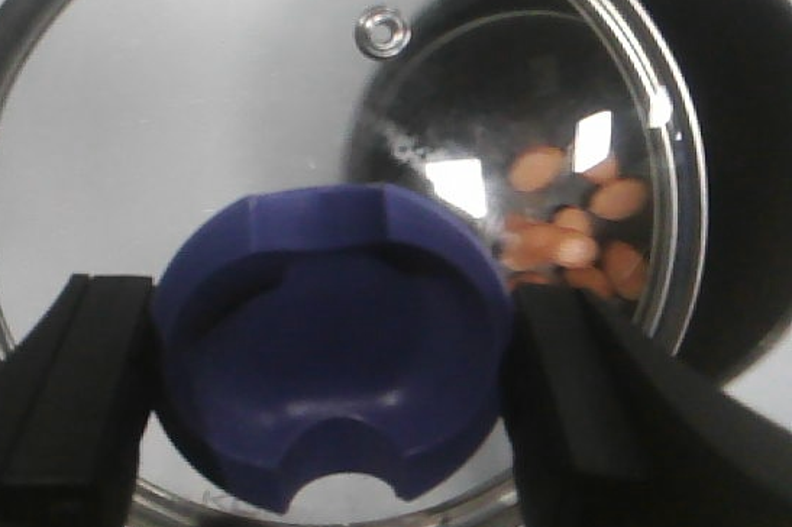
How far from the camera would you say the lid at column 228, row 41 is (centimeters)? 32.7 centimeters
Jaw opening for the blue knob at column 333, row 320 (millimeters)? 49 millimeters
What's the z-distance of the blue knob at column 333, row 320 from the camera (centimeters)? 10.1 centimeters
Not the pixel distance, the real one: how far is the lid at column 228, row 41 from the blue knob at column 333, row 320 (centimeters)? 24.4 centimeters
